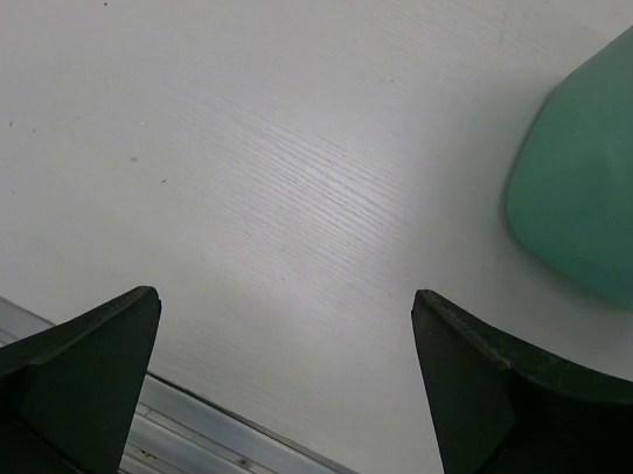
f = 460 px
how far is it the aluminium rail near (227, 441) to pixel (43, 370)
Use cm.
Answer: 27.7 centimetres
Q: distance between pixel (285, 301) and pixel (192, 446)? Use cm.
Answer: 12.5 centimetres
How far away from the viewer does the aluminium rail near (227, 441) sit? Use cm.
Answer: 32.9 centimetres
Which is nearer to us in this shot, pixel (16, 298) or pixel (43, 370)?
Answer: pixel (43, 370)
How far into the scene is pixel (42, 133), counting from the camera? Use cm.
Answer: 33.3 centimetres
